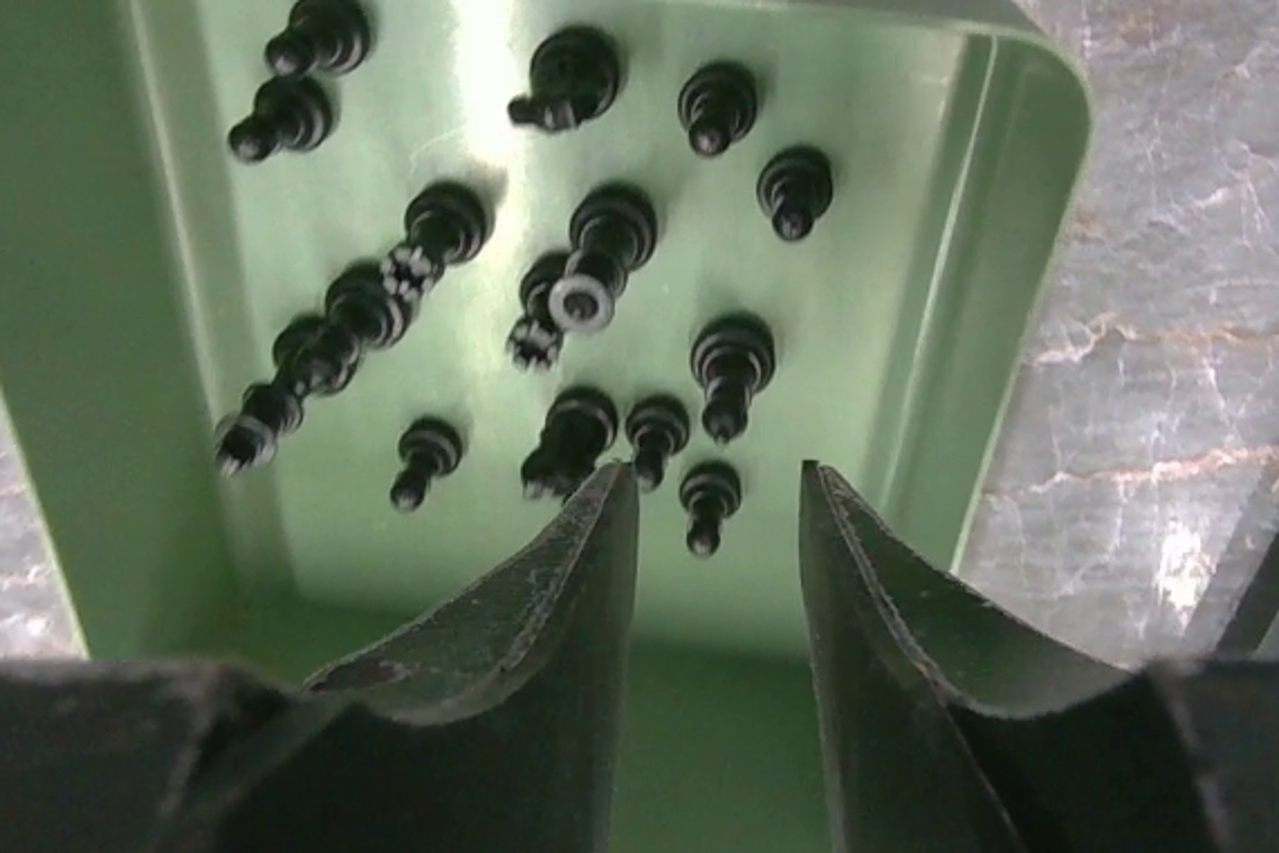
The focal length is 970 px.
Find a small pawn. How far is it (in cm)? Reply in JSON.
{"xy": [434, 441], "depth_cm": 24.0}
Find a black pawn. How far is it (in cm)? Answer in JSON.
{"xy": [710, 485], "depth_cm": 24.0}
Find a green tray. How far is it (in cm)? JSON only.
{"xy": [70, 1], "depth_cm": 17.8}
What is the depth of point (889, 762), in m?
0.068
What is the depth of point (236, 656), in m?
0.260
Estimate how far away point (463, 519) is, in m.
0.260
